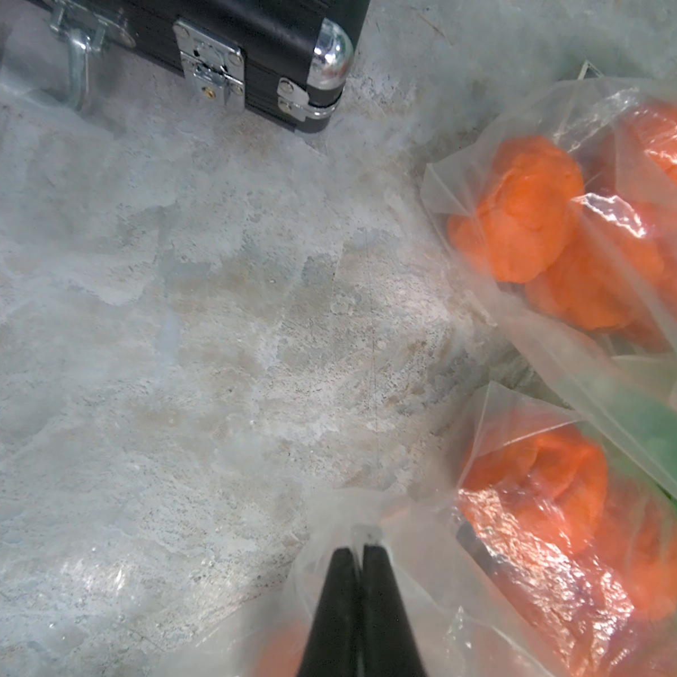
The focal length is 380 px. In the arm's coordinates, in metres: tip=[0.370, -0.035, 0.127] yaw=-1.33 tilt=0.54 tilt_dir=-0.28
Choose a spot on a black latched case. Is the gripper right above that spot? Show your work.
Black latched case: at (263, 52)
Going straight down, the gripper lands at: (296, 443)
Gap right in the image ≈ -0.019 m
Gap up in the image ≈ 0.157 m
Image right, in the arm's axes = (cos(yaw), sin(yaw)) = (cos(-1.33), sin(-1.33)) = (0.238, -0.971)
Image up, in the arm's axes = (-sin(yaw), cos(yaw)) = (0.971, 0.238)
Move = gap right * image right + gap up * image up = -0.019 * (0.238, -0.971) + 0.157 * (0.971, 0.238) = (0.148, 0.056) m
New position = tip + move = (0.370, -0.035) + (0.148, 0.056) = (0.518, 0.021) m
Distance to move = sqrt(0.148^2 + 0.056^2) = 0.158 m
Lined up (within 0.02 m)? 0.158 >= 0.02, so no
